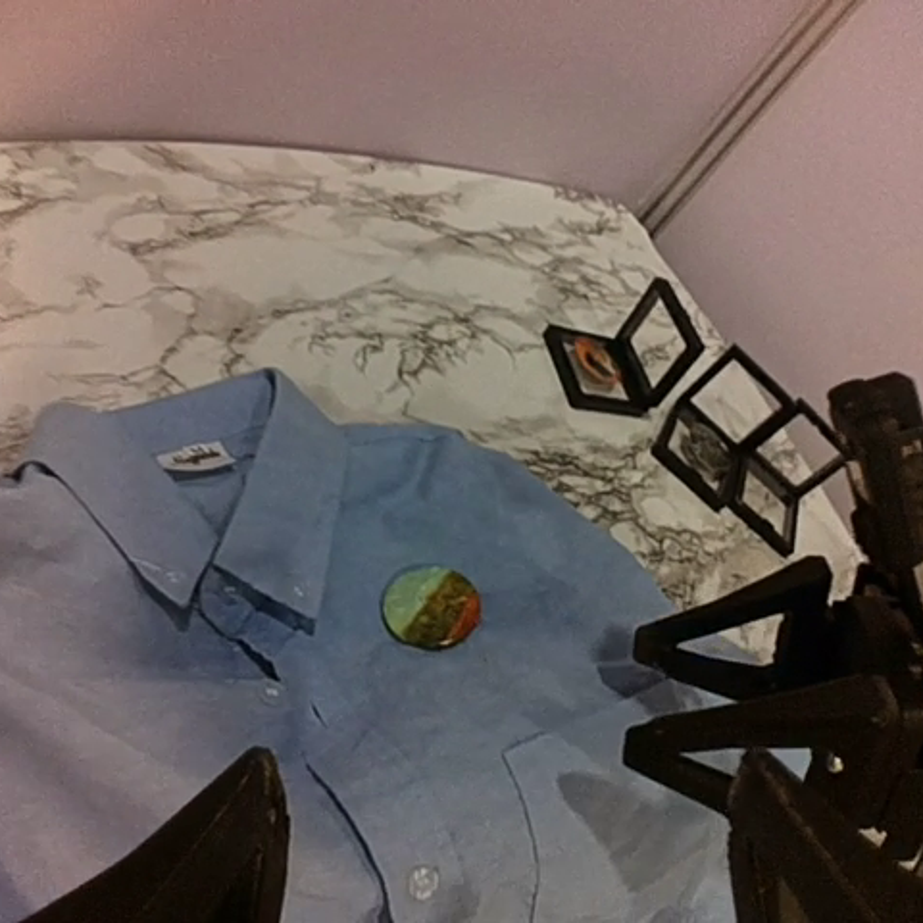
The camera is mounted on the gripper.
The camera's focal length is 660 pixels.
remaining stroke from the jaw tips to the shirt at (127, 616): 0.087 metres.
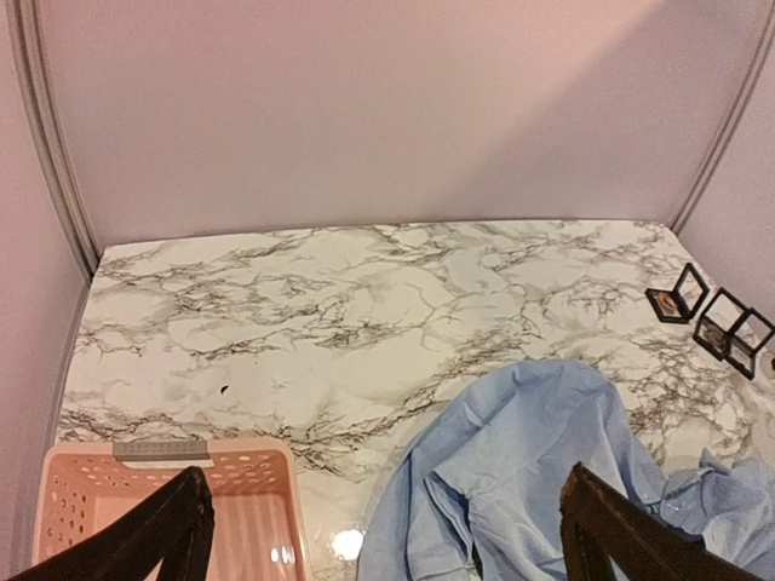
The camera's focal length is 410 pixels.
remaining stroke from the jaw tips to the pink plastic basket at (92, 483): 0.112 metres.
